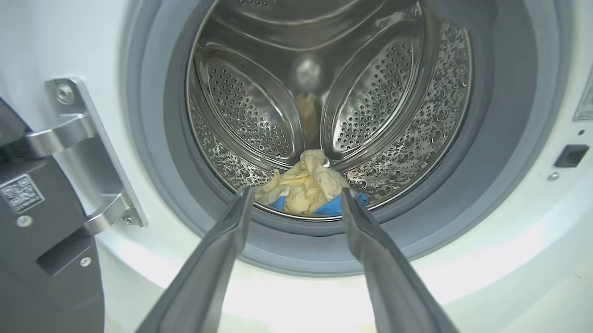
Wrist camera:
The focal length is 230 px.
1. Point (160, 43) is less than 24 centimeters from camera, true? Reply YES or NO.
YES
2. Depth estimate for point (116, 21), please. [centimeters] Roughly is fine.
12 centimeters
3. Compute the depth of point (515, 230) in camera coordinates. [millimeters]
217 millimeters
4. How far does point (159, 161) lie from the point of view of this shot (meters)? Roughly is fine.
0.17 meters
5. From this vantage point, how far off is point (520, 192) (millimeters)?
192 millimeters
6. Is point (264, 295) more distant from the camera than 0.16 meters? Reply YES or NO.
YES
